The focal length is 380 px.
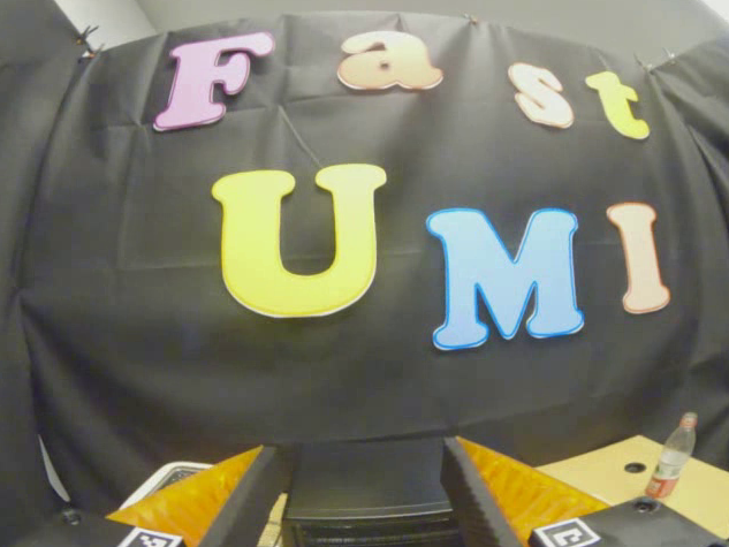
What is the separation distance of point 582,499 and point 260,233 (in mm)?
693

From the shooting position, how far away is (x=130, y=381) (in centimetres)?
62.3

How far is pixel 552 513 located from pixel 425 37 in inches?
42.10

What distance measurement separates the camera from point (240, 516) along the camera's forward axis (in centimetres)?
8.7

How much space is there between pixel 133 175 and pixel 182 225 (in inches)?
7.85

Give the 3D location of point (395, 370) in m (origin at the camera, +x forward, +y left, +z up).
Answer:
(0.693, -0.062, -0.214)

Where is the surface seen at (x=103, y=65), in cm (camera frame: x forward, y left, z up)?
(69.2, 74.5, 70.1)

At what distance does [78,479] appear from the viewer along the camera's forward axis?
0.558 metres

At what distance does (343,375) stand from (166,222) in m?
0.507

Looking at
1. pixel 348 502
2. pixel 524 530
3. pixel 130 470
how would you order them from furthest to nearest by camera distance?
pixel 130 470 → pixel 348 502 → pixel 524 530

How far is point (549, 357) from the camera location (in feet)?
2.348

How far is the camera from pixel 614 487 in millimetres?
497

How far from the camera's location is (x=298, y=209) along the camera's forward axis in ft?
2.376

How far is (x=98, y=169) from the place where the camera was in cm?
66.5

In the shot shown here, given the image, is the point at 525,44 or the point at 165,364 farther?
the point at 525,44

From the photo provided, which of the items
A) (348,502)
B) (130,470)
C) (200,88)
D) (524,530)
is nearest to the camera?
(524,530)

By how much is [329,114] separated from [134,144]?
46.8 centimetres

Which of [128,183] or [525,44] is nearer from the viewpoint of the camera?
[128,183]

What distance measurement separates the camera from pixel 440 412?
27.17 inches

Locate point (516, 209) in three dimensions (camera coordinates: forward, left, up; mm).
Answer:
(753, -336, 163)

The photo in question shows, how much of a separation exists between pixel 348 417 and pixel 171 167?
2.319ft

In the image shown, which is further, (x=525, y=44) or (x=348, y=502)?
(x=525, y=44)

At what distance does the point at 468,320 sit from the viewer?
2.337 feet
